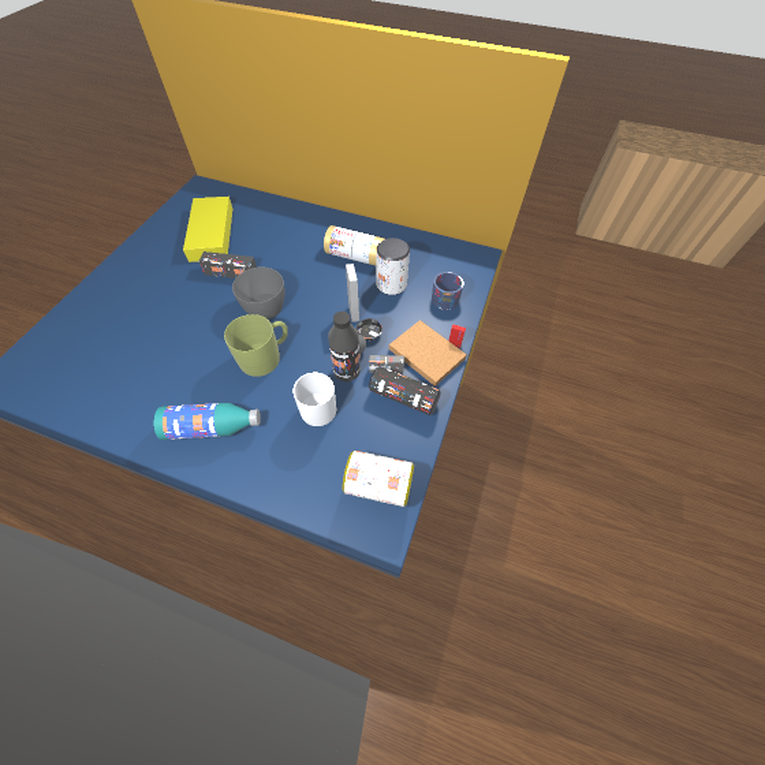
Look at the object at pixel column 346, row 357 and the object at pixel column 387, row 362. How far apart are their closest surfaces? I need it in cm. 1.9
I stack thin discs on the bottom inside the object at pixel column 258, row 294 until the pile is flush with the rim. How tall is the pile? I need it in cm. 6.8
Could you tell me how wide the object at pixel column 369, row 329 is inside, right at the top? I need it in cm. 5.4
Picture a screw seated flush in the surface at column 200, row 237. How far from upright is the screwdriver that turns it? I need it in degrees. 0
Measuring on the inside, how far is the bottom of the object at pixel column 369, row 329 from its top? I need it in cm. 1.2
